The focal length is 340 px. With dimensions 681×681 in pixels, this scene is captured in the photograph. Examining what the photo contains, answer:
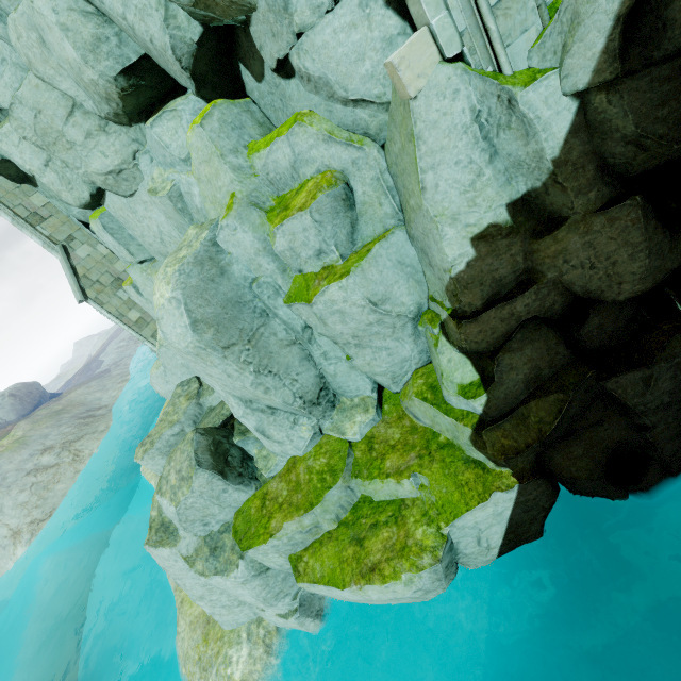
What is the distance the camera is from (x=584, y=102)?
365 cm

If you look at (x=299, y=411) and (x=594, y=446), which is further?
(x=299, y=411)

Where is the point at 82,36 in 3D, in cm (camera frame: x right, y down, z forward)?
(-434, -511, 572)

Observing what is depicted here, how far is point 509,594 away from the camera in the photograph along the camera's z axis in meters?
7.24

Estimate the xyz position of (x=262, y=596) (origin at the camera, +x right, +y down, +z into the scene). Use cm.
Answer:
(-185, 604, 804)

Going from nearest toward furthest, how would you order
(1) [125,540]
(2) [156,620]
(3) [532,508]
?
(3) [532,508], (2) [156,620], (1) [125,540]

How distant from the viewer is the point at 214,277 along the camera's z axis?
6719mm

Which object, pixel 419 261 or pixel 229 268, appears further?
pixel 229 268

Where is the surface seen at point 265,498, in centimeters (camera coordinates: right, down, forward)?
(-174, 367, 792)

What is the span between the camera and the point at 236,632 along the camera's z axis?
9562 millimetres

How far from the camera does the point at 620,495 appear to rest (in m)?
6.59

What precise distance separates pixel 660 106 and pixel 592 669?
27.7ft

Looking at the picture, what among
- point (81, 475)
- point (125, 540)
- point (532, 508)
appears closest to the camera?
point (532, 508)

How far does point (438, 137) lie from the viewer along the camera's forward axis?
13.8 feet

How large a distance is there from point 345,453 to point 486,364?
3673mm

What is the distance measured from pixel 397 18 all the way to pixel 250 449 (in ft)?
29.9

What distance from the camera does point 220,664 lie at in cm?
919

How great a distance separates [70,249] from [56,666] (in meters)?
25.7

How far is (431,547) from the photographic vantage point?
5.95m

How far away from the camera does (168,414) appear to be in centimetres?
1156

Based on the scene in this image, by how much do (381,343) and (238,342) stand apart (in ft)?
9.41

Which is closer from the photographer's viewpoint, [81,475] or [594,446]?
[594,446]

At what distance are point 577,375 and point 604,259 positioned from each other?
174 cm
